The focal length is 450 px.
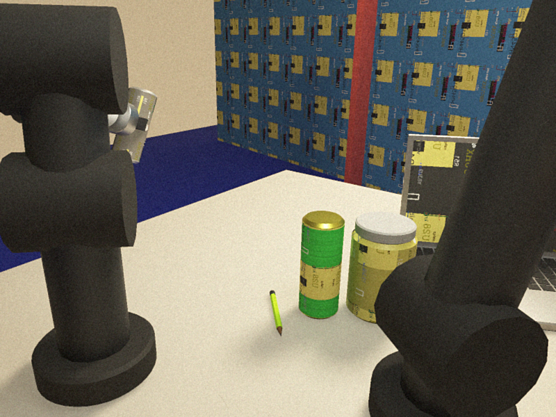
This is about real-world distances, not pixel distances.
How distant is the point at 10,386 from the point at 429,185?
2.088ft

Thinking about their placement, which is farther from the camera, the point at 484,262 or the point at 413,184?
the point at 413,184

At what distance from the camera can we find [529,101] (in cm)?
31.5

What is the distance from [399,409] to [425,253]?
1.263 ft

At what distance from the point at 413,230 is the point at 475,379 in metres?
0.222

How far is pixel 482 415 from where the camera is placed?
36.3cm

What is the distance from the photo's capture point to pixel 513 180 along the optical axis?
0.324 m

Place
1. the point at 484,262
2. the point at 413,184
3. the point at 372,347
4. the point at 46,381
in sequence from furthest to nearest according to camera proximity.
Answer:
the point at 413,184, the point at 372,347, the point at 46,381, the point at 484,262

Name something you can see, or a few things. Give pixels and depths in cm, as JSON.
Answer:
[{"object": "can", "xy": [320, 263], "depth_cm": 54.8}, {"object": "jar", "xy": [377, 257], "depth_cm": 53.7}, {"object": "pencil", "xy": [276, 312], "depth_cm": 58.1}]

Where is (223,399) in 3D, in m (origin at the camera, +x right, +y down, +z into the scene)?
(-0.055, 0.192, 0.448)

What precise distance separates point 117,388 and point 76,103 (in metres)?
0.273

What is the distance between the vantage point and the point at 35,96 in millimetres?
371

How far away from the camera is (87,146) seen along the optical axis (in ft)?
1.279

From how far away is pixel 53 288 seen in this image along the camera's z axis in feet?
1.377

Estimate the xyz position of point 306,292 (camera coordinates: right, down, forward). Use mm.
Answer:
(36, 108, 571)

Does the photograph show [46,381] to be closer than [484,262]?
No

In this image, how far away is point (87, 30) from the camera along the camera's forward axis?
14.20 inches

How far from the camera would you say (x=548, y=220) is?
0.329 meters
